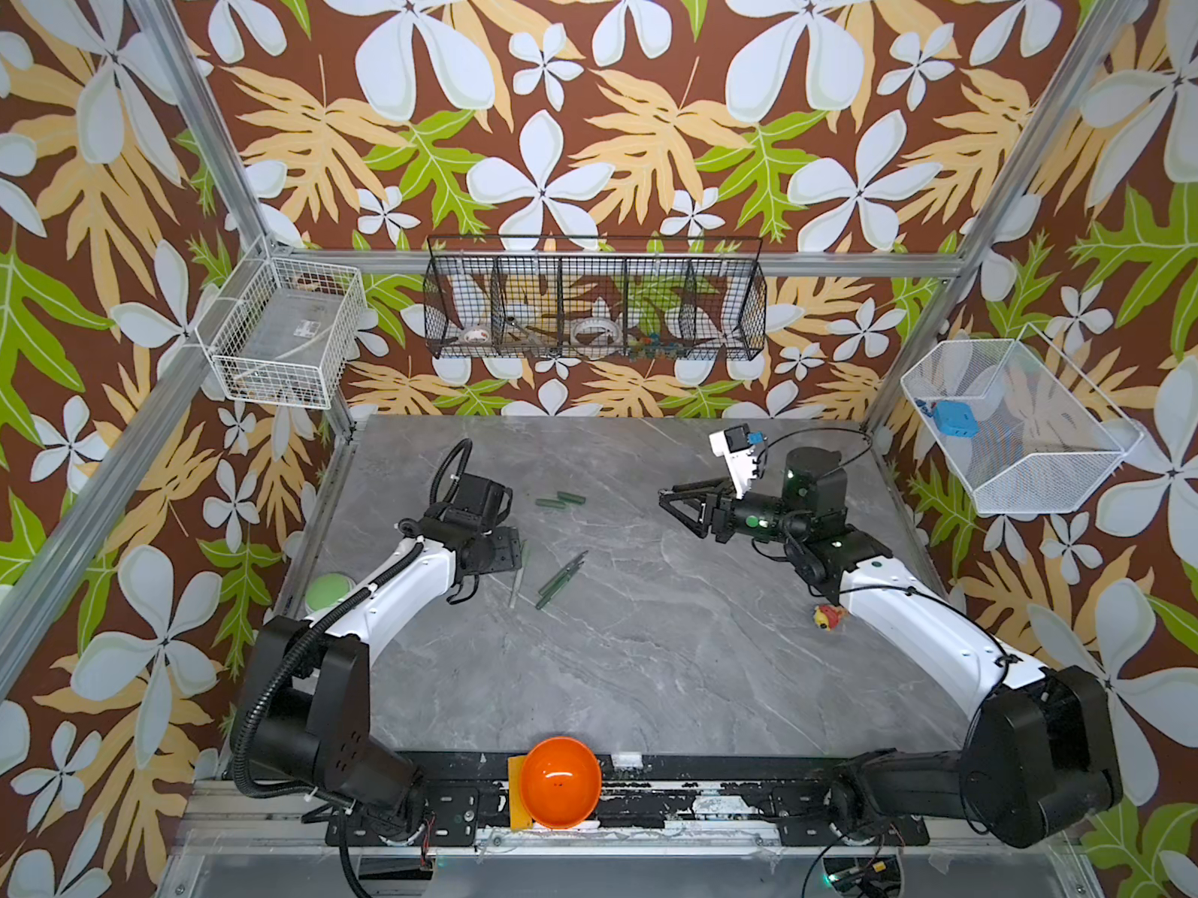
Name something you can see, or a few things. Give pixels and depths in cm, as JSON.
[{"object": "black wire basket", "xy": [602, 298], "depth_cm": 100.9}, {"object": "white mesh basket", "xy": [1043, 439], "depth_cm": 79.6}, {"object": "blue object in basket", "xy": [954, 420], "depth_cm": 86.5}]
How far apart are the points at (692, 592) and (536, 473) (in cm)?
40.3
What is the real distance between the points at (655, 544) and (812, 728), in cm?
38.9
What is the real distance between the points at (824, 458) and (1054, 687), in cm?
29.2
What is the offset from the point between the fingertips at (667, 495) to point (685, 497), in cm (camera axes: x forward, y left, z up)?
-5.3, -1.5, -0.1
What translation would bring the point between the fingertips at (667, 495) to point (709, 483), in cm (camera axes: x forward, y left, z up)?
-0.3, -5.7, 1.7
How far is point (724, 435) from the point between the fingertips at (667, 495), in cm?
12.2
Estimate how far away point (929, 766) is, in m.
0.540
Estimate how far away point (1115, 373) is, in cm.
68.3
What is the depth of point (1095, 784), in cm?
43.0
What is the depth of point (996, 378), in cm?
88.6
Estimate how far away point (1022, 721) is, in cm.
41.2
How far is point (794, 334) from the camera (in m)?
1.085
